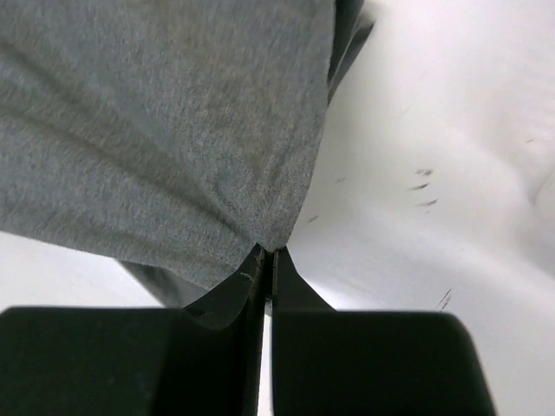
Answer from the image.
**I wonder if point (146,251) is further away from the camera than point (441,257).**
Nope

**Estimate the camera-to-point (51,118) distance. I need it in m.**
Around 0.221 meters

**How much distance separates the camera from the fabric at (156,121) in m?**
Around 0.211 meters

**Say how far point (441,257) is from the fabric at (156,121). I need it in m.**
Around 0.221 meters

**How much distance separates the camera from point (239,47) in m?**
Around 0.206 meters

